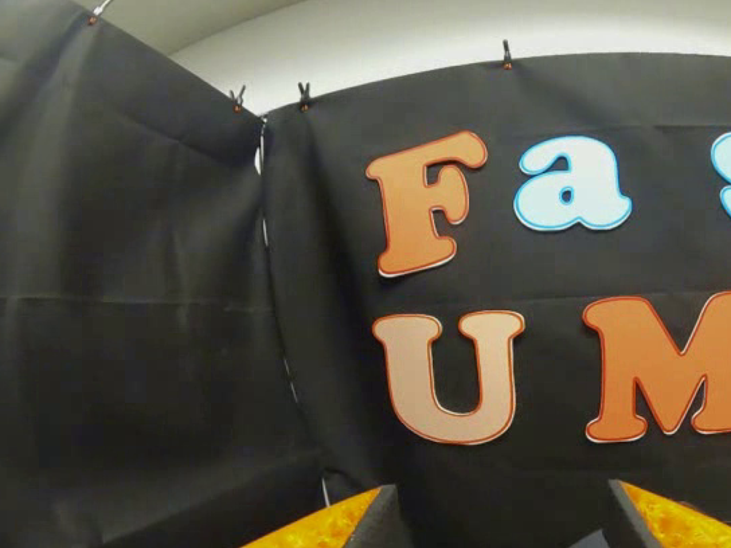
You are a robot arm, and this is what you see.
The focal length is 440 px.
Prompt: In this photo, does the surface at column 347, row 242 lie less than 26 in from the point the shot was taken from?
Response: no

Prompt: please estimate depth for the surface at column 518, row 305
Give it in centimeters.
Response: About 73.4 cm from the camera.

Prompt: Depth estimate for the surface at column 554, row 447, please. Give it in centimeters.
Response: Maybe 66.4 cm.

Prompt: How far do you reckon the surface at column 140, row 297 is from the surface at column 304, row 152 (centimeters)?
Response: It comes to 58.6 cm.

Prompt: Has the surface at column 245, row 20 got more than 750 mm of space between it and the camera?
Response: yes

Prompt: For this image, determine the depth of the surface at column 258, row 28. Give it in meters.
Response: Close to 1.350 m.

